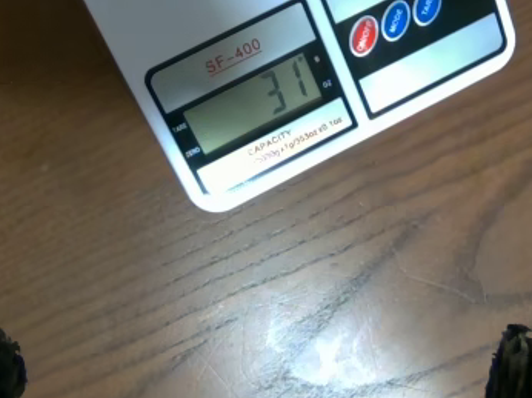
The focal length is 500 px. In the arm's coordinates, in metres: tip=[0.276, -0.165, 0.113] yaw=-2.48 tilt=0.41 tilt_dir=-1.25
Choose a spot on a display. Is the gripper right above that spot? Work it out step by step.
Display: at (277, 92)
Going straight down, the gripper lands at: (219, 247)
Error right in the image: about 0.021 m
Error up in the image: about 0.063 m
Image right, in the arm's axes = (cos(yaw), sin(yaw)) = (cos(-2.48), sin(-2.48)) = (-0.789, -0.614)
Image up, in the arm's axes = (-sin(yaw), cos(yaw)) = (0.614, -0.789)
Move = error right * image right + error up * image up = 0.021 * (-0.789, -0.614) + 0.063 * (0.614, -0.789) = (0.022, -0.063) m
Goal = tip + move = (0.276, -0.165) + (0.022, -0.063) = (0.298, -0.228) m
Length of the move = sqrt(0.022^2 + (-0.063)^2) = 0.067 m
Lined up (within 0.02 m)? 0.067 >= 0.02, so no
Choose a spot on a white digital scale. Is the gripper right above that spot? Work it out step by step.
White digital scale: at (294, 40)
Going straight down, the gripper lands at: (219, 247)
Error right in the image: about 0.027 m
Error up in the image: about 0.083 m
Image right, in the arm's axes = (cos(yaw), sin(yaw)) = (cos(-2.48), sin(-2.48)) = (-0.789, -0.614)
Image up, in the arm's axes = (-sin(yaw), cos(yaw)) = (0.614, -0.789)
Move = error right * image right + error up * image up = 0.027 * (-0.789, -0.614) + 0.083 * (0.614, -0.789) = (0.030, -0.082) m
Goal = tip + move = (0.276, -0.165) + (0.030, -0.082) = (0.306, -0.247) m
Length of the move = sqrt(0.030^2 + (-0.082)^2) = 0.087 m
Lined up (within 0.02 m)? 0.087 >= 0.02, so no
